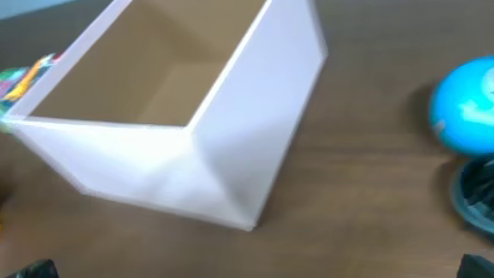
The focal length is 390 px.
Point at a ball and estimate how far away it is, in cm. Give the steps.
Position in the image: (490, 100)
Endpoints: (490, 55), (490, 153)
Size in the image = 153 - 55 = 98 px
Actual size ≈ 5.6 cm
Distance from the camera = focal length * actual size / size in the image = 390 * 5.6 / 98 = 22.3 cm
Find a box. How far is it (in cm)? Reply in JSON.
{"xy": [160, 113], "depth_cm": 41.3}
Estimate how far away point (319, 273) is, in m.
0.239
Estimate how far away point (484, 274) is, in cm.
8.2
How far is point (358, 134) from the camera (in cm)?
30.0
